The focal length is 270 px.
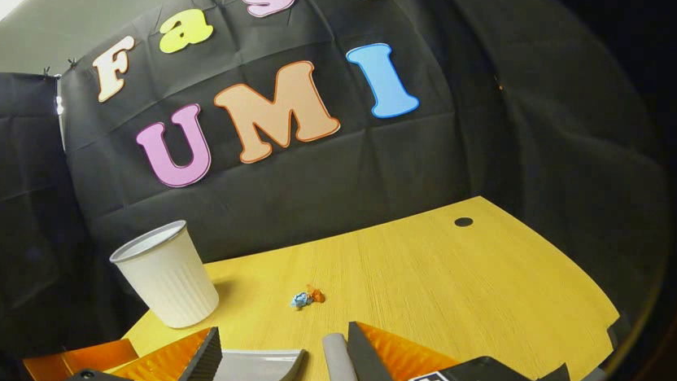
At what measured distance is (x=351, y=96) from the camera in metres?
0.90

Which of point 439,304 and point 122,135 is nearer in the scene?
point 439,304

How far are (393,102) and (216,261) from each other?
1007mm

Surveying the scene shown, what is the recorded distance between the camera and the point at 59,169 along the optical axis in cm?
77.4

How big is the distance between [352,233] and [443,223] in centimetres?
33.1

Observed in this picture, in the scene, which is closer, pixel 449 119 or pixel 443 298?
pixel 443 298

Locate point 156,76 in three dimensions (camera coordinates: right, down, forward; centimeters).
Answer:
(-72.9, -59.0, 82.7)

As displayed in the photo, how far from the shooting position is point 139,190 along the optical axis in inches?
35.63

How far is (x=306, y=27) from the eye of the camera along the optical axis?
83.4 cm

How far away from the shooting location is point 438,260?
626 millimetres

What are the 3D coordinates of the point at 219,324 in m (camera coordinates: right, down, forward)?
(-0.280, 0.375, 0.518)

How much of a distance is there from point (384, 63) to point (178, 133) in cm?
85.3

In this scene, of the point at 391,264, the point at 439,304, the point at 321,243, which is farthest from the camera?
the point at 321,243

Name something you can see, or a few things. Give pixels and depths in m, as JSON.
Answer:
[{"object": "dustpan", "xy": [254, 375], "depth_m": 0.328}, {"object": "trash", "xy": [307, 297], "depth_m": 0.562}, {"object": "bin", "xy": [165, 273], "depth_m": 0.492}]

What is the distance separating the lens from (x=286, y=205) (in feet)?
3.13

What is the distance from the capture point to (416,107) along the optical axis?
91.4cm

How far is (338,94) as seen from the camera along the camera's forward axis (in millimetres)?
892

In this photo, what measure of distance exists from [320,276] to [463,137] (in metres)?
0.79
